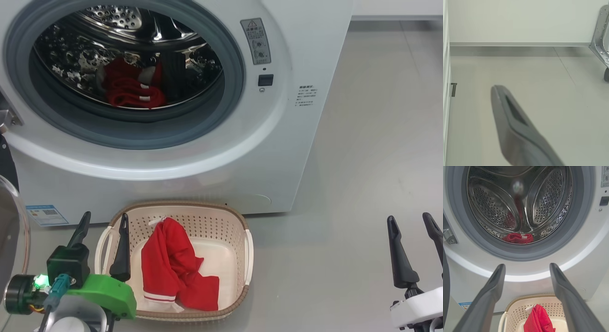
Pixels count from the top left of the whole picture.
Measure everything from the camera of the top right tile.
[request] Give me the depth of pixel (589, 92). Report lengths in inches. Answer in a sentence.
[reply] From where the picture was taken, pixel (589, 92) is about 36.8 in away.
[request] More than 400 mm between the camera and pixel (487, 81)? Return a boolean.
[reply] True
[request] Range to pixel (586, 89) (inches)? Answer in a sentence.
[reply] Pixel (586, 89) has a depth from the camera of 37.4 in.
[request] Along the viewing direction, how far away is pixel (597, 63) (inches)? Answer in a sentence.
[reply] The estimated depth of pixel (597, 63) from the camera is 43.5 in.
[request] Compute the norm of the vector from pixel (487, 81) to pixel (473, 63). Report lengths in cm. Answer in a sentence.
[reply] The actual distance between pixel (487, 81) and pixel (473, 63) is close to 14.3 cm.
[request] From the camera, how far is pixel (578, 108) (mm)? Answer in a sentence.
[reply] The distance from the camera to pixel (578, 108) is 854 mm.
